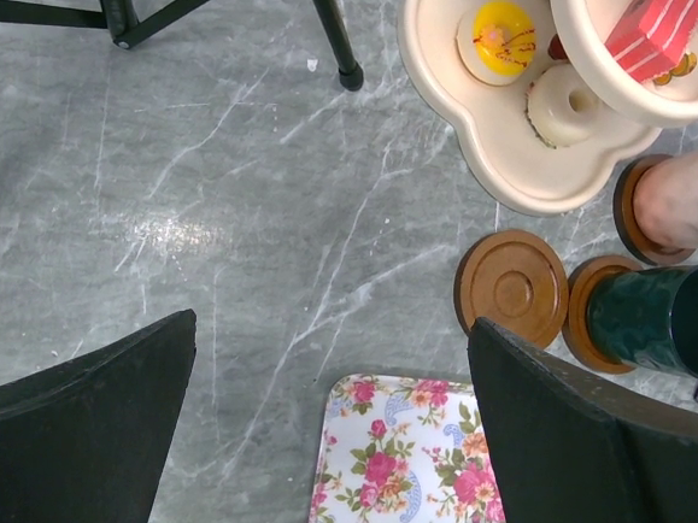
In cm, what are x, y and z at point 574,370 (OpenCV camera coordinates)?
(4.8, 2.3, 9.9)

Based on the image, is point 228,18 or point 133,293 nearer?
point 133,293

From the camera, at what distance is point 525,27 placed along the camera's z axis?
0.39 metres

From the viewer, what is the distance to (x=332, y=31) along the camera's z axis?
0.989ft

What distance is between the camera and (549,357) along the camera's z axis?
0.11 metres

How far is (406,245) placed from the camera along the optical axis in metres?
0.38

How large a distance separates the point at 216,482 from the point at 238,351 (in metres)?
0.09

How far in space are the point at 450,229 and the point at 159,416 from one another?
0.31m

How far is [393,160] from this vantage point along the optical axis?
1.263 feet

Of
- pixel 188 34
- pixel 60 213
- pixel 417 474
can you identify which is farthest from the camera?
pixel 417 474

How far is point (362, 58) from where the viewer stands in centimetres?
38.3

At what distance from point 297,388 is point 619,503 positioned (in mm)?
300

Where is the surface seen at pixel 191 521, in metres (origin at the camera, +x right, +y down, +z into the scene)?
(-0.110, 0.181, 0.322)

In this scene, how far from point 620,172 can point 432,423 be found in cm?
30.2

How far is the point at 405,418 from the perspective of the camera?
1.216 ft

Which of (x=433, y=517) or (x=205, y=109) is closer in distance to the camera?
(x=205, y=109)

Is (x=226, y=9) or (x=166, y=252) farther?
(x=226, y=9)

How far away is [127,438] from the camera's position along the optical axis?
0.338ft

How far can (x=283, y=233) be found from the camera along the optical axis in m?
0.35

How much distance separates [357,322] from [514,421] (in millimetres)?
262

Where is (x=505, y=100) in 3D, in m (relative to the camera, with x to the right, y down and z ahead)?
(0.137, -0.141, 0.413)

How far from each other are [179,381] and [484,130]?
0.35 metres

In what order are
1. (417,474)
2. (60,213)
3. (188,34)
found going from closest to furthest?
(60,213), (188,34), (417,474)
